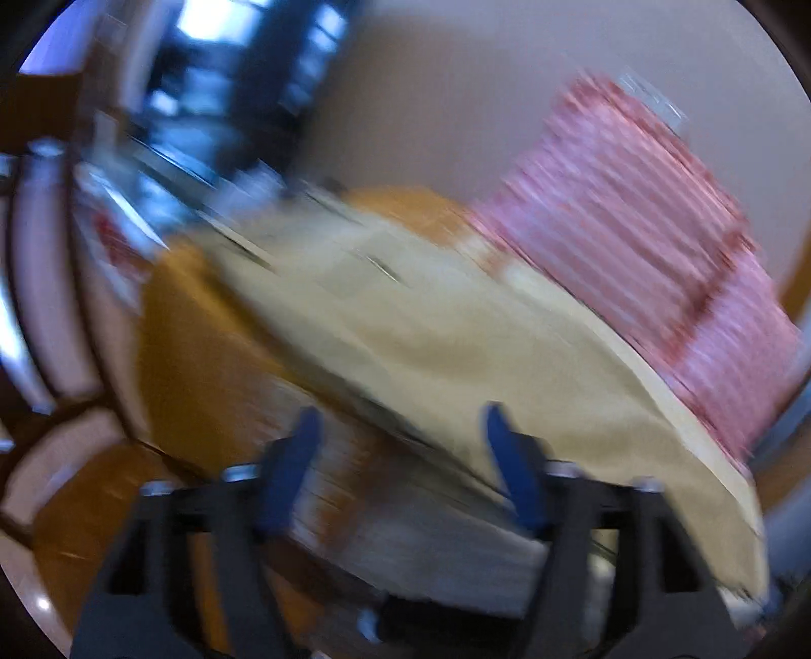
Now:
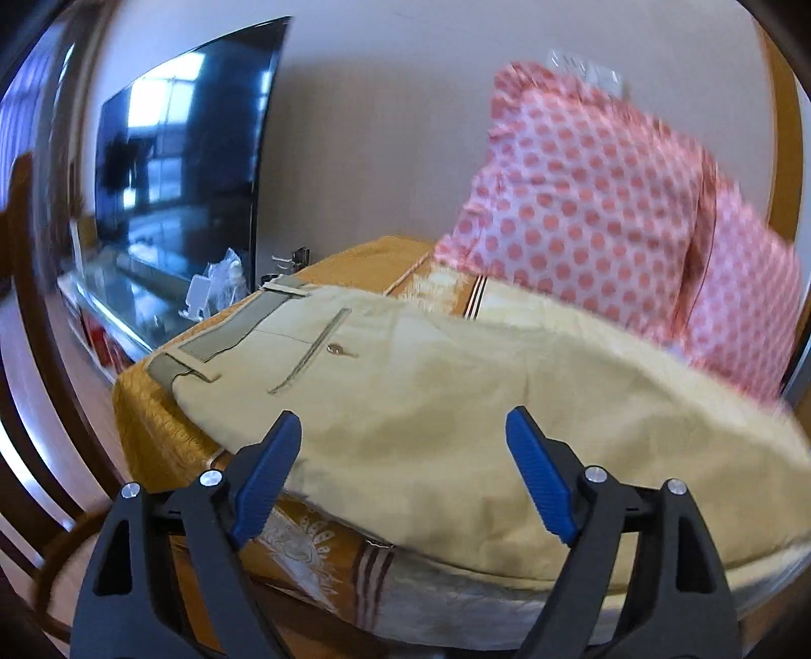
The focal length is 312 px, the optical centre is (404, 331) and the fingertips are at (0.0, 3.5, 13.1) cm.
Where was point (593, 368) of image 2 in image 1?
[594, 356]
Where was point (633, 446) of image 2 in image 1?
[618, 432]
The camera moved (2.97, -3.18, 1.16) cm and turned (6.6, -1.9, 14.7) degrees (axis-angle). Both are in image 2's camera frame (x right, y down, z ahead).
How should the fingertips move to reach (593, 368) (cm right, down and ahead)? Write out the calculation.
In image 1: (594, 356)
Lens distortion: too large to triangulate
Depth ≈ 27.6 cm
Right of the camera ≈ 19.4 cm
Down from the camera ≈ 3.8 cm
From the fingertips = (right, down, depth) − fingertips = (19.4, 3.8, 27.6) − (0.0, 3.5, 13.1) = (19.4, 0.3, 14.5) cm
Between the fingers? no
